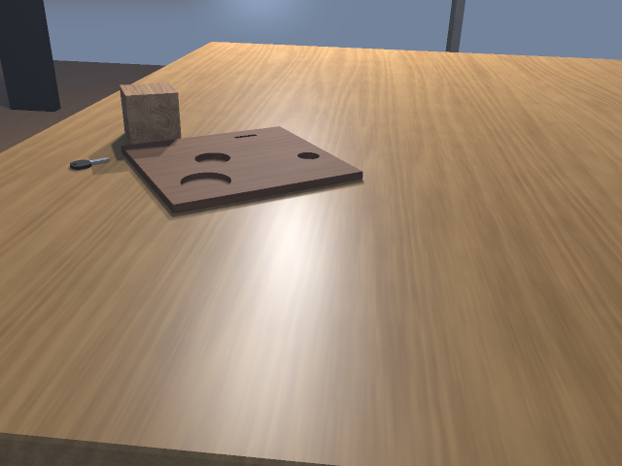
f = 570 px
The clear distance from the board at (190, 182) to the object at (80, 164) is 0.018m.
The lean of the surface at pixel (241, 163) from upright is 90°.
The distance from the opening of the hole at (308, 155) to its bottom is 0.006m.
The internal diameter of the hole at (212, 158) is 0.038m.
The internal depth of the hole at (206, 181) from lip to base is 0.005m.
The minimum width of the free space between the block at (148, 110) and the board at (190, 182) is 0.014m.
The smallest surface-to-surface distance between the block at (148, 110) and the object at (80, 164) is 0.053m.
